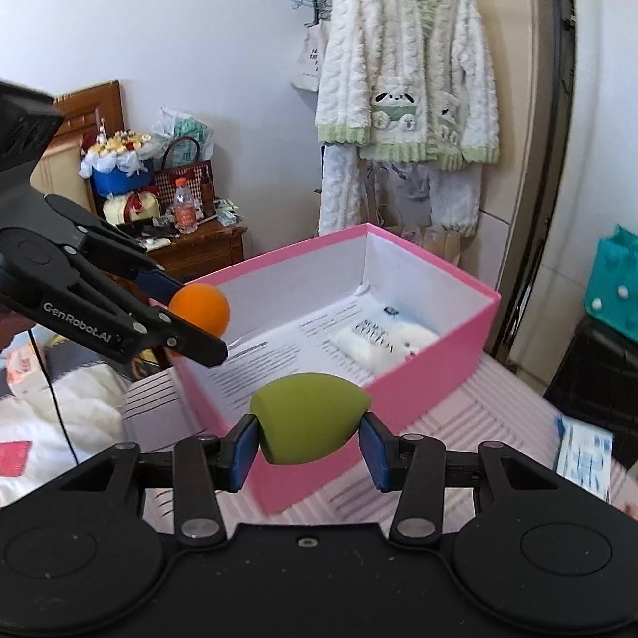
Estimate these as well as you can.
[request] To pick up the olive-green sponge, how wide is it across? Reply in plain English.
[reply] Roughly 5 centimetres.
[request] Calculate the distance from the black suitcase at (609, 382) to the olive-green sponge at (309, 412). Reply in plain English.
[reply] ~88 centimetres
[request] In this picture, how far from the camera is the olive-green sponge? Reply in plain English.
[reply] I'd estimate 14 centimetres.
[request] How far back from the lens is the black suitcase? Reply in plain English.
[reply] 64 centimetres or so.
